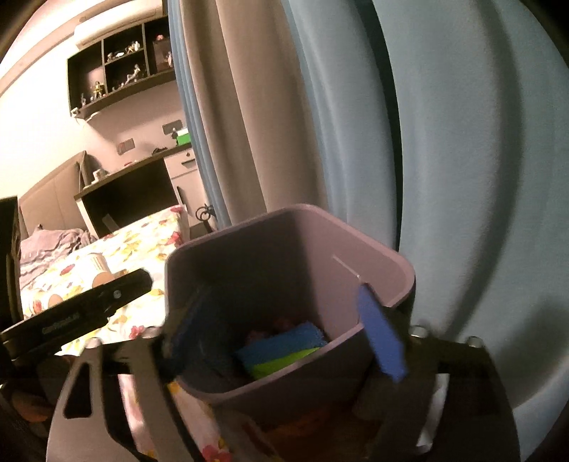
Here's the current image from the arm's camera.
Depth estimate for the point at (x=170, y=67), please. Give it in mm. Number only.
1213
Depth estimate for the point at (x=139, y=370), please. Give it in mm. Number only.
51
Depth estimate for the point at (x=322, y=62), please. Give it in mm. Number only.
174
